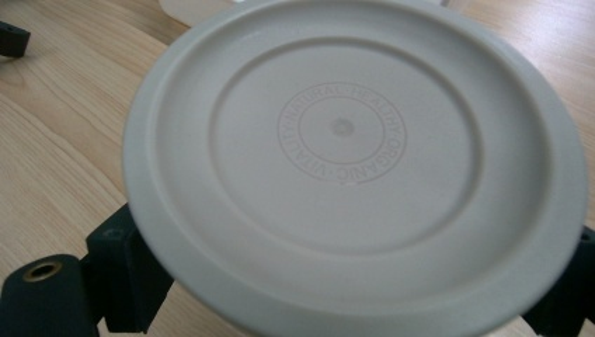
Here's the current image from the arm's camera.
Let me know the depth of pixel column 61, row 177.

Roughly 0.177m

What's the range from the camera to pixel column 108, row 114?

Roughly 0.203m

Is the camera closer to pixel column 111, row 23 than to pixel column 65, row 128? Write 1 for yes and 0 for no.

0

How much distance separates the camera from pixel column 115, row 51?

Roughly 0.238m

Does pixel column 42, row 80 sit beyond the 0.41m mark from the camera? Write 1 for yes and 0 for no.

0

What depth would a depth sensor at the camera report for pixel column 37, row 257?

Roughly 0.152m

